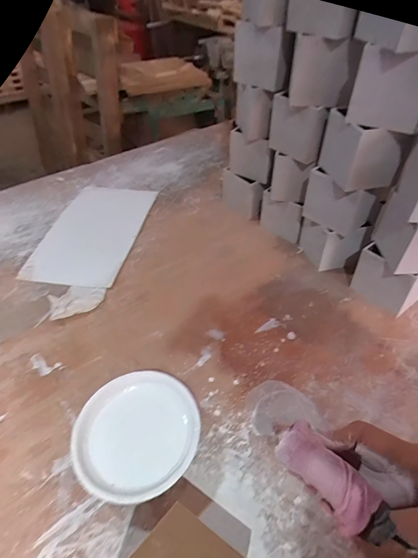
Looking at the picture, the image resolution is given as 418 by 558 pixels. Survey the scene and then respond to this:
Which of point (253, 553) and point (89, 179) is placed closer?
point (253, 553)

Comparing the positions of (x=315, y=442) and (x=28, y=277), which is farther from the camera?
(x=28, y=277)

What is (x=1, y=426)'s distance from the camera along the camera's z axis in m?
0.53

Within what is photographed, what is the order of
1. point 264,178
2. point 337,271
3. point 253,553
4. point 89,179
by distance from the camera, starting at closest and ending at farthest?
point 253,553, point 337,271, point 264,178, point 89,179

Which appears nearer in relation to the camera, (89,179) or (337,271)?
(337,271)

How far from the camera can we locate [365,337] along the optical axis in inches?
24.91

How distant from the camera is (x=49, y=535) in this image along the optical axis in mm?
428

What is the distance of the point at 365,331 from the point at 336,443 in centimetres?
34.5

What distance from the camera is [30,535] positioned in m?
0.43

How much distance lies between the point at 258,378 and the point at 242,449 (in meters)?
0.12

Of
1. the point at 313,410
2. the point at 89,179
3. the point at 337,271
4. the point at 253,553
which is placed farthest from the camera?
the point at 89,179

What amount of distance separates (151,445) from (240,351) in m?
0.23

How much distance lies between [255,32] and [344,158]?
0.31m

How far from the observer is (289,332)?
643mm

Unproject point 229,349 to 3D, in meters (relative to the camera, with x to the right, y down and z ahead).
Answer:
(0.038, 0.131, 0.622)

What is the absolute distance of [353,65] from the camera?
62.5 centimetres

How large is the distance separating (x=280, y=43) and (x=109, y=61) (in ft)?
3.49

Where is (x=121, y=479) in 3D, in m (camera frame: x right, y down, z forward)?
(-0.113, 0.258, 0.431)

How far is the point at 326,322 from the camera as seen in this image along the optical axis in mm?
661

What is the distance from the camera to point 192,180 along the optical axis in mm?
1083

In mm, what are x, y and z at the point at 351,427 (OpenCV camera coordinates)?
(152, 157, 356)

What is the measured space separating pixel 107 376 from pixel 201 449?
0.680 feet

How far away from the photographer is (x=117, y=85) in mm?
1530
